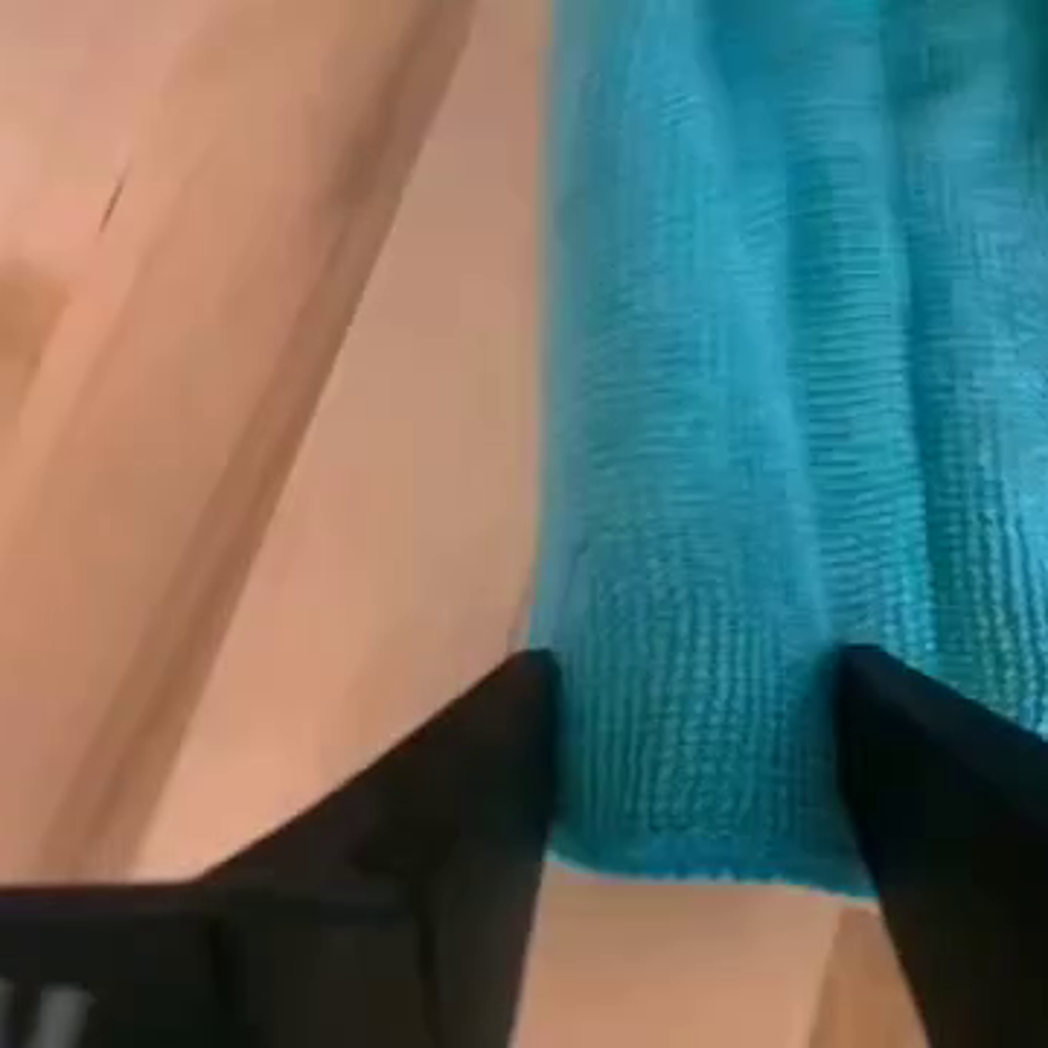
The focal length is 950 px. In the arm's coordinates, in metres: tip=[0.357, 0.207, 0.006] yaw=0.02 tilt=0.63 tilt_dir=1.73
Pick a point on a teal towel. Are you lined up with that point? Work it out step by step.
Teal towel: pixel (933, 388)
Spot straight below the gripper: (701, 688)
Gap right in the picture ≈ 0.030 m
Gap up in the picture ≈ 0.036 m
Picture right, in the arm's axes = (cos(yaw), sin(yaw)) = (cos(0.02), sin(0.02)) = (1.000, 0.020)
Picture up, in the arm's axes = (-sin(yaw), cos(yaw)) = (-0.020, 1.000)
Move = gap right × picture right + gap up × picture up = 0.030 × (1.000, 0.020) + 0.036 × (-0.020, 1.000) = (0.029, 0.037) m
Target = tip + move = (0.357, 0.207) + (0.029, 0.037) = (0.386, 0.244) m
Length of the move = √(0.029² + 0.037²) = 0.047 m
Lined up (within 0.02 m)? 0.047 ≥ 0.02, so no
